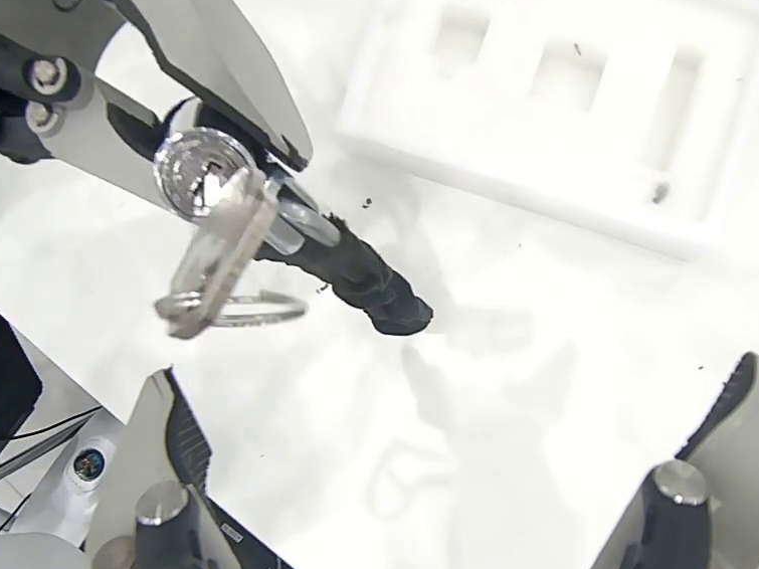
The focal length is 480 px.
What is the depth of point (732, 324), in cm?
37.8
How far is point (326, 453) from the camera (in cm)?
41.2
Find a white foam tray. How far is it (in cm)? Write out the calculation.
Position in the image: (579, 80)
Edge pixels: (373, 13), (749, 132)
Apparent span = sqrt((749 - 373)^2 + (132 - 13)^2) = 394 px
Real span ≈ 30.7 cm
Distance = focal length * real span / apparent span = 480 * 30.7 / 394 = 37.4 cm
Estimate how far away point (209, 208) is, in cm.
10.0
